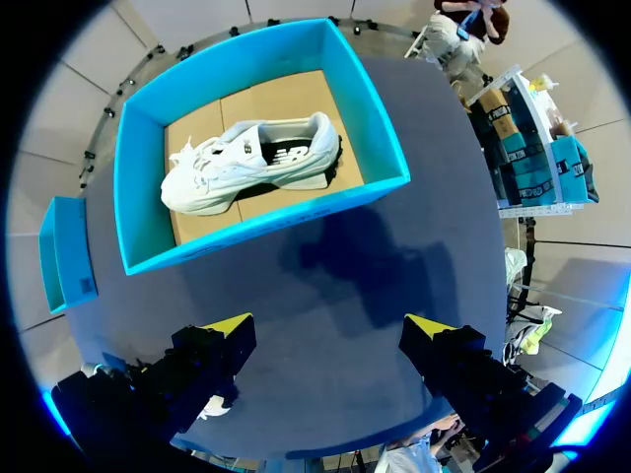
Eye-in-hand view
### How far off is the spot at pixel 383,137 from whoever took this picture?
about 0.209 m

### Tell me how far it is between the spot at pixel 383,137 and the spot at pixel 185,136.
about 0.364 m

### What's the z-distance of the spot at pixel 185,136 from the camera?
about 0.295 m

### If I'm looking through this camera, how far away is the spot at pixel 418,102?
about 0.337 m

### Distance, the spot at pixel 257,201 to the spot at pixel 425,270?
about 0.316 m

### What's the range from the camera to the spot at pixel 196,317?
about 0.319 m

